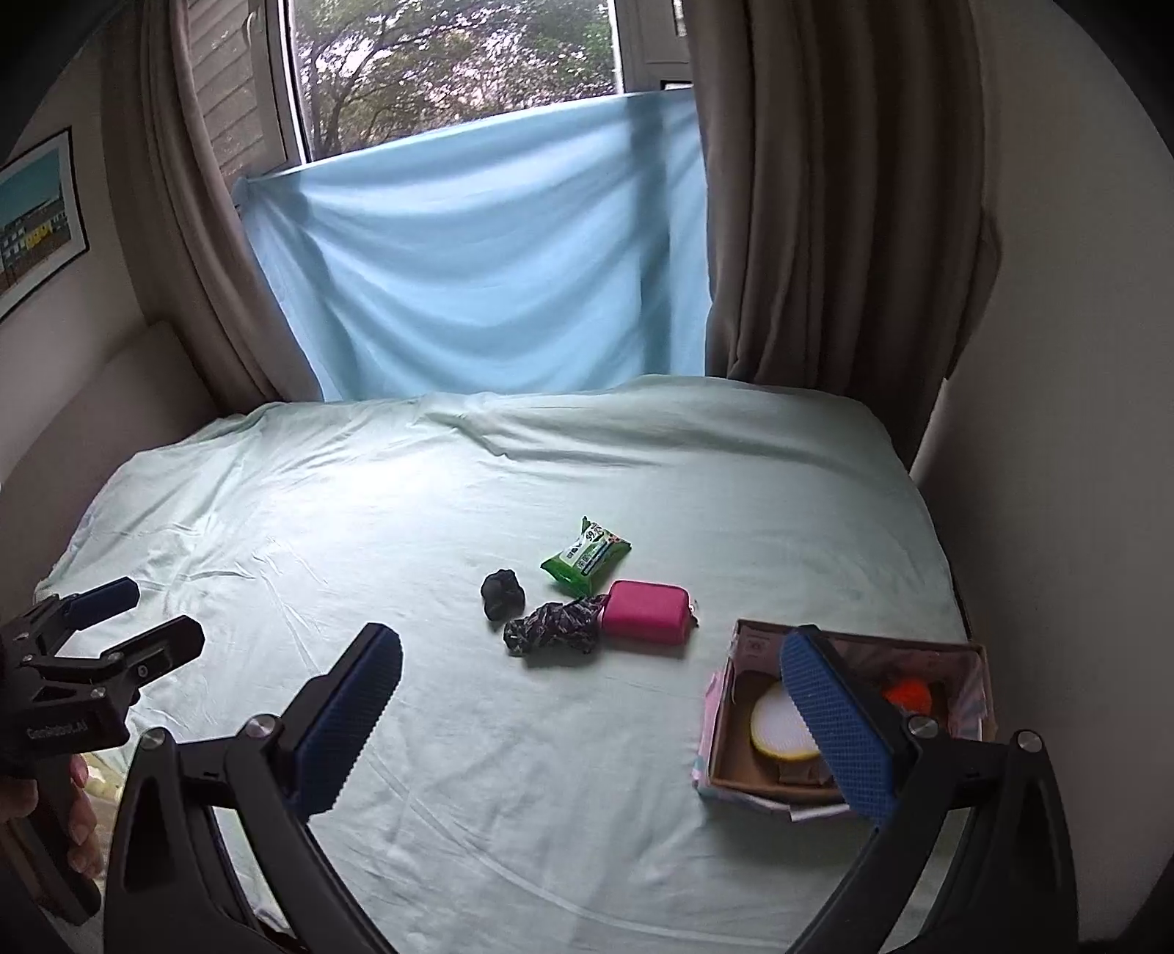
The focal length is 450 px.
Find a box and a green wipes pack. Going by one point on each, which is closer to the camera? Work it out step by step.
Box: at (727, 770), depth ≈ 35.3 cm
Green wipes pack: at (596, 544), depth ≈ 53.7 cm
Depths: 35.3 < 53.7
Closer to the camera: box
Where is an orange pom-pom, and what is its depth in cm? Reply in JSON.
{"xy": [910, 693], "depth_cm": 32.7}
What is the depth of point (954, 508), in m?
0.619
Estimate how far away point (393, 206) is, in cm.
77.5
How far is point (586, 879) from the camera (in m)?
0.296
